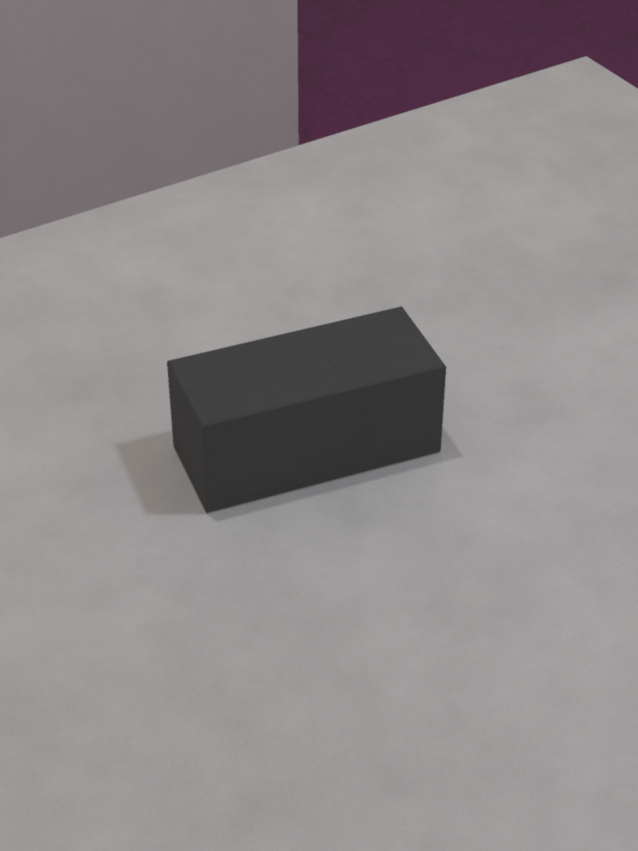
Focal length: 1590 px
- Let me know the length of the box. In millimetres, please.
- Roughly 117 millimetres
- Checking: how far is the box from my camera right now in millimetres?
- Roughly 631 millimetres
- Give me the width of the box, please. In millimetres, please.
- Roughly 64 millimetres
